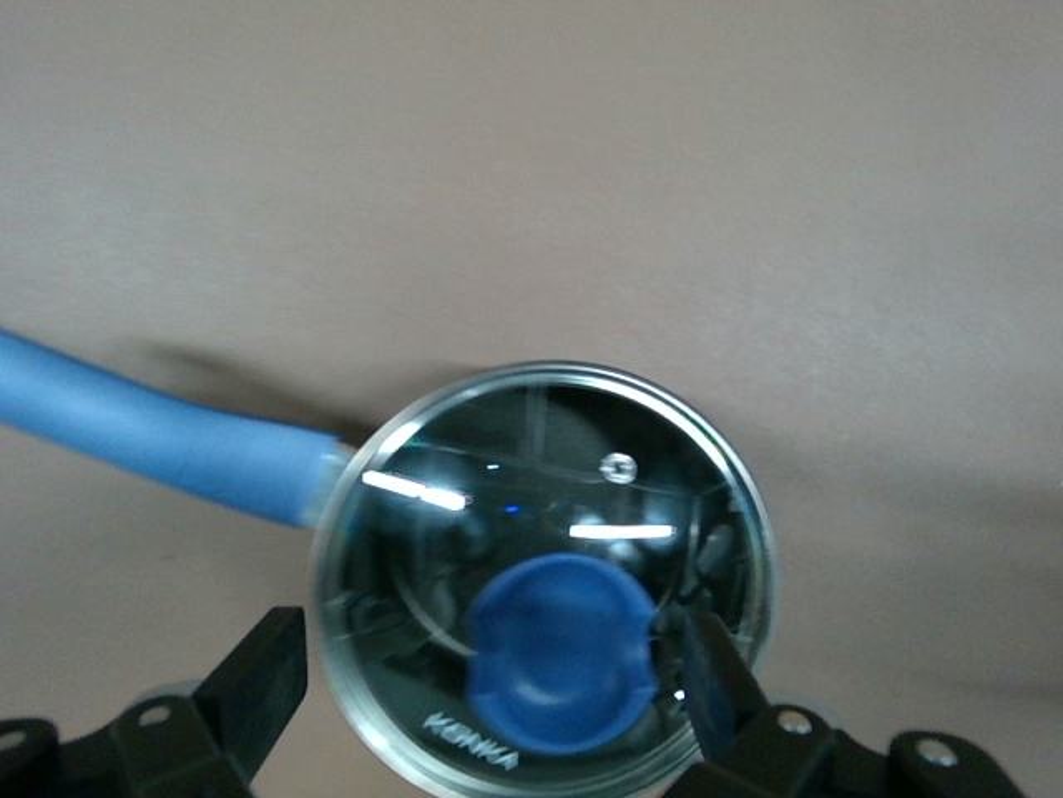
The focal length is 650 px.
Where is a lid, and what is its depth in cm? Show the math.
Pixel: (543, 502)
Endpoints: (318, 579), (773, 579)
Span in the image = 773 − 318 = 455 px
Real span ≈ 17.1 cm
Depth = focal length × real span / span in the image = 650 × 17.1 / 455 = 24.4 cm
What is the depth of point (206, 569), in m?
0.315
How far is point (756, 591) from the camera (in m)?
0.250
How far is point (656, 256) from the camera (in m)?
0.317
